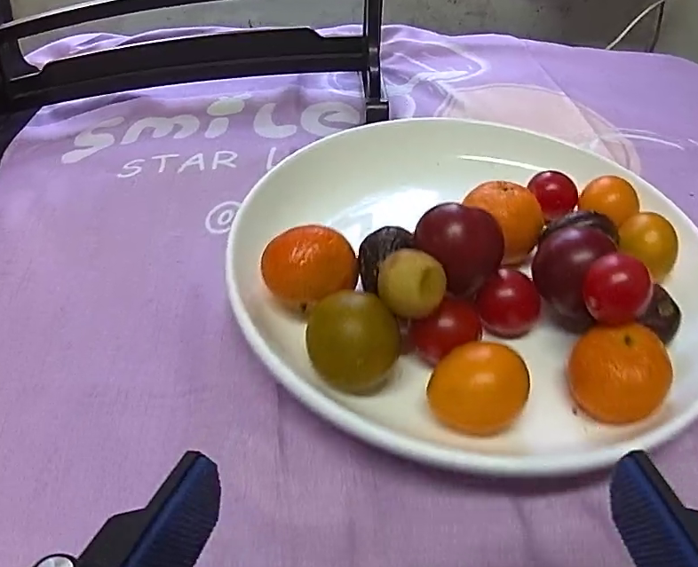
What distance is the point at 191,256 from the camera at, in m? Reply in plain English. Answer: The point at 191,256 lies at roughly 0.299 m from the camera.
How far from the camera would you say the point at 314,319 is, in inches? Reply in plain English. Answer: The point at 314,319 appears at a camera distance of 8.2 in.
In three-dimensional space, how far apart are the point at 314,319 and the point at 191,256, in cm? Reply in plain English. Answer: Straight-line distance, the point at 314,319 to the point at 191,256: 12.3 cm.
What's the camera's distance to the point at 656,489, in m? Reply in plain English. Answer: Along the camera's viewing axis, the point at 656,489 is 0.086 m out.
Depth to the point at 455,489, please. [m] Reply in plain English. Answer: Relative to the camera, the point at 455,489 sits at a depth of 0.197 m.
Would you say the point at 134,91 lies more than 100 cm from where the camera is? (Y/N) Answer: N.
